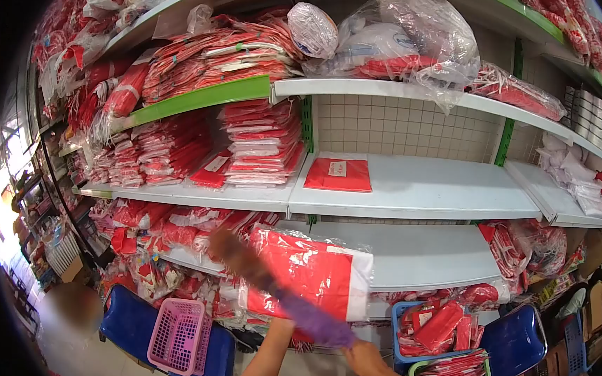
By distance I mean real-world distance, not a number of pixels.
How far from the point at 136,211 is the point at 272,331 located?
41.31 inches

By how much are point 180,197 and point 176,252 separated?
43.6 cm

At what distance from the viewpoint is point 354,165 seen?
688mm

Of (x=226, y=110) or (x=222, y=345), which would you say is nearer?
(x=226, y=110)

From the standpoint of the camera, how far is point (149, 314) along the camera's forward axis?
0.82 metres

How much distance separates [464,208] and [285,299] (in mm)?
520

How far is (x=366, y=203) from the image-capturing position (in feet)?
1.74

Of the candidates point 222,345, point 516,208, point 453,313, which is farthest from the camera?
point 222,345

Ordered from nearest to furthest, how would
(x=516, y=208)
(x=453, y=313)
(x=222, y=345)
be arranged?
1. (x=516, y=208)
2. (x=453, y=313)
3. (x=222, y=345)

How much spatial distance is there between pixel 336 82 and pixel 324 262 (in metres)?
0.38

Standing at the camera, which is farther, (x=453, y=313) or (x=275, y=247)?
(x=453, y=313)

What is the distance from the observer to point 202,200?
0.62m

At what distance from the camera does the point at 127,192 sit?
2.335 feet

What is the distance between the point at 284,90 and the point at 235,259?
337mm

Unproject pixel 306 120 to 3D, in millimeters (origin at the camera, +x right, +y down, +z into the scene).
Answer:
(16, -250, 771)

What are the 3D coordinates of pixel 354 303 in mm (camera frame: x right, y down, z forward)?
(118, 270, 438)

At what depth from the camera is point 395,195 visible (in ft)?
1.79

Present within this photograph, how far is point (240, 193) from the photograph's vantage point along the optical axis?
0.62m

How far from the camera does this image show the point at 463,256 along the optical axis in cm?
71.7

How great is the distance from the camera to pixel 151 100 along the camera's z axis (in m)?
0.51

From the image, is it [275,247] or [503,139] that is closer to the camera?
[275,247]

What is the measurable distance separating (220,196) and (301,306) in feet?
1.32

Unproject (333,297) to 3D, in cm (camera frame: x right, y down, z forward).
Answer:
(6.6, 24.1, 42.7)
